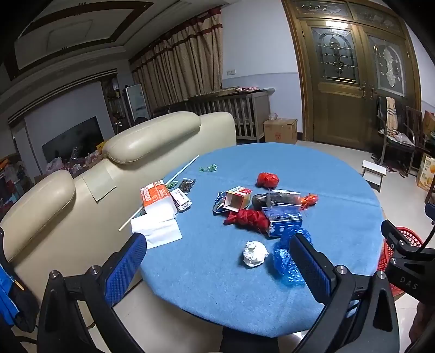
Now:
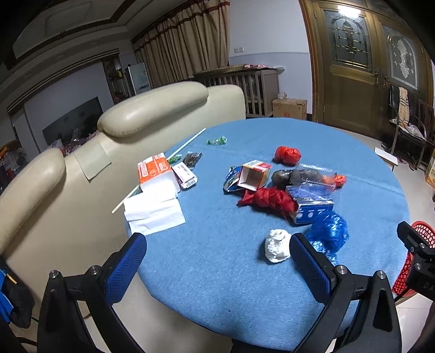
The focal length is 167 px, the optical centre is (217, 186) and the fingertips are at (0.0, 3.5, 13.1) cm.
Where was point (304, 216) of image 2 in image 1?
[276, 230]
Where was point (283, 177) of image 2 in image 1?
[260, 200]
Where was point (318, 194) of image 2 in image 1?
[289, 212]
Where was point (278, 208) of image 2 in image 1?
[255, 225]
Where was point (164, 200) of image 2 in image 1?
[164, 220]
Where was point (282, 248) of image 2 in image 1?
[256, 255]
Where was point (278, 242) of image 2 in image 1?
[251, 250]
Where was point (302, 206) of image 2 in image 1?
[274, 223]
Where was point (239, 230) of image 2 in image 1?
[224, 243]
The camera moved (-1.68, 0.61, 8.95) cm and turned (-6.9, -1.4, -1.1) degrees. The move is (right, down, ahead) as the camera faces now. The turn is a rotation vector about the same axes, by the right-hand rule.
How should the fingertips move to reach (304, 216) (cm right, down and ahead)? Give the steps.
Match in image 1: (276, 230)
Lens distortion: too large to triangulate
Depth ≈ 27.0 cm
Right of the camera ≈ 15.7 cm
Down from the camera ≈ 5.3 cm
Offset = (right, down, depth) - fingertips = (15.7, 5.3, 27.0) - (0.0, 3.5, 13.1) = (15.7, 1.8, 13.9) cm
Between the fingers? no
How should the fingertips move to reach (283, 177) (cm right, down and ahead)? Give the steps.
Match in image 1: (260, 200)
Lens distortion: too large to triangulate
Depth ≈ 33.1 cm
Right of the camera ≈ 13.8 cm
Down from the camera ≈ -1.8 cm
Offset = (right, down, depth) - fingertips = (13.8, -1.8, 33.1) - (0.0, 3.5, 13.1) = (13.8, -5.3, 20.0) cm
Between the fingers? no
